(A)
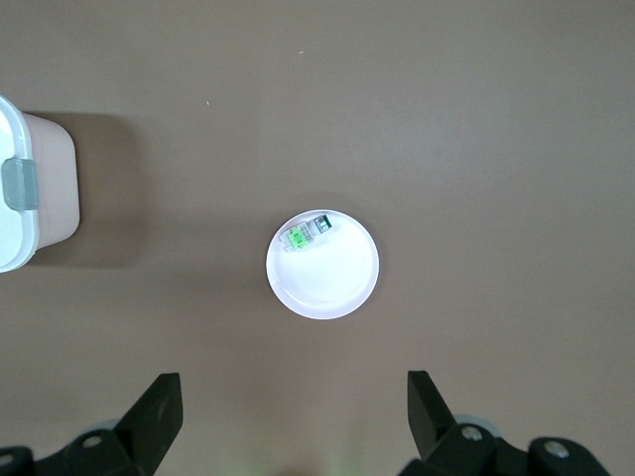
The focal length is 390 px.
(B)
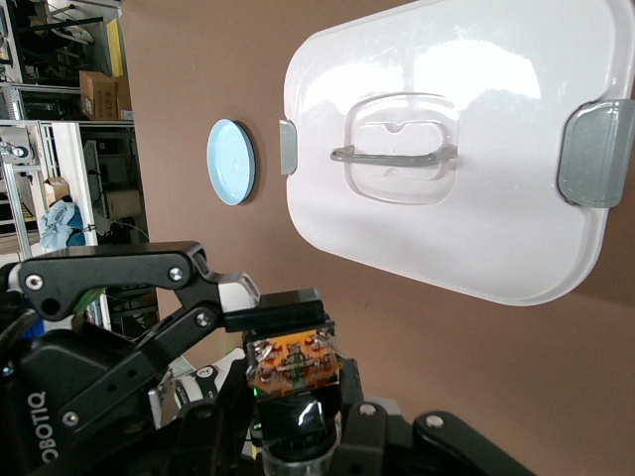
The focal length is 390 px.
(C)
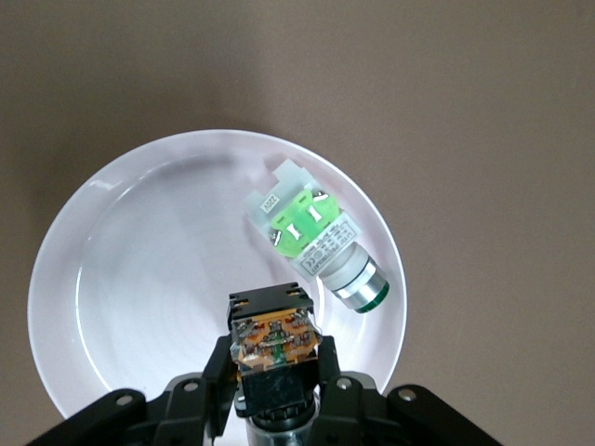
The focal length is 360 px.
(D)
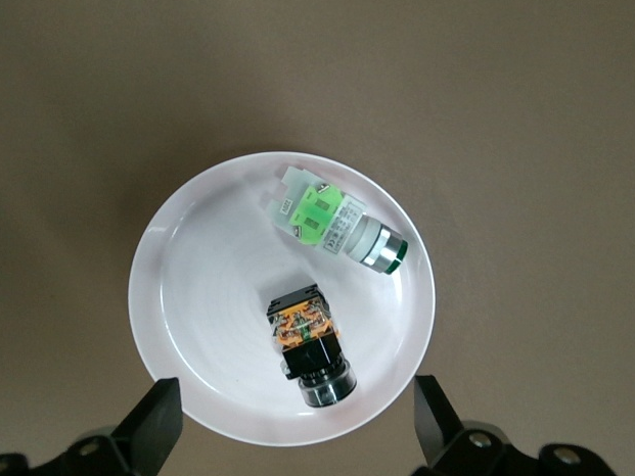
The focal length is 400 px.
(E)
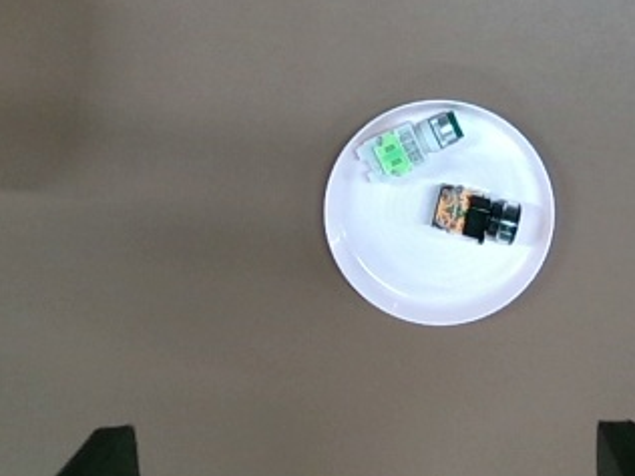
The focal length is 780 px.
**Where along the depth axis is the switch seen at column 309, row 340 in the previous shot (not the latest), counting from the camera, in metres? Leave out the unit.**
0.228

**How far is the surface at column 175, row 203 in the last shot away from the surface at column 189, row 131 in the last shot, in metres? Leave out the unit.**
0.063

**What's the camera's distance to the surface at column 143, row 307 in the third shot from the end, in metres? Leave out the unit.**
0.188

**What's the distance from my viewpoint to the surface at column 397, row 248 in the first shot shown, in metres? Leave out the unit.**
0.639

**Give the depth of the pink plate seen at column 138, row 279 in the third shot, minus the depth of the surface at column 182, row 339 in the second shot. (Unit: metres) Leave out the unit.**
0.028

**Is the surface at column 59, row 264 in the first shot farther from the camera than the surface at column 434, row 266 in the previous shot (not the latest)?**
yes

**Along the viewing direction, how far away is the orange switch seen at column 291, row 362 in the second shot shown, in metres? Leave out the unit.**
0.140

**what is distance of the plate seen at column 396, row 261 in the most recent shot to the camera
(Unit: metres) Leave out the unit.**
0.650

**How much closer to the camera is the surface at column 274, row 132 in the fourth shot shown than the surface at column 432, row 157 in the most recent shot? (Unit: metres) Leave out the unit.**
0.381

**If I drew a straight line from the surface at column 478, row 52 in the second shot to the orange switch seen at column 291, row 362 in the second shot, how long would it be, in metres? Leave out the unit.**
0.262

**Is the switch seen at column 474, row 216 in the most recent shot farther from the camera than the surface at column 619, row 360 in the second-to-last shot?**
yes

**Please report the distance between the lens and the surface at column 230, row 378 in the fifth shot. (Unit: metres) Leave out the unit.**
0.706

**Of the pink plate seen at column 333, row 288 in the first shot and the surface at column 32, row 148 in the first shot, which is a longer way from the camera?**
pink plate seen at column 333, row 288 in the first shot

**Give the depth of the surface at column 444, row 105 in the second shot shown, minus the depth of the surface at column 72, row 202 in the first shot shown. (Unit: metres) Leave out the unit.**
-0.308

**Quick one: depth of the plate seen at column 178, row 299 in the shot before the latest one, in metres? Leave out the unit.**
0.251

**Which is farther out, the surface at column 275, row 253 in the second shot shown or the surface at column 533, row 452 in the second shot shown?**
surface at column 275, row 253 in the second shot shown

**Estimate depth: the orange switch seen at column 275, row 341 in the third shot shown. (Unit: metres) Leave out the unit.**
0.143

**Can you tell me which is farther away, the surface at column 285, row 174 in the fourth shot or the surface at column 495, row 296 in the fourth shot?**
surface at column 495, row 296 in the fourth shot

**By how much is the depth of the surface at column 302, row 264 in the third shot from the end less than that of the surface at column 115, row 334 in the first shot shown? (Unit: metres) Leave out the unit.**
0.519

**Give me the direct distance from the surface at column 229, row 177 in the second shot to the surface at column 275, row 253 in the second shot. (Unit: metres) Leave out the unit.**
0.213

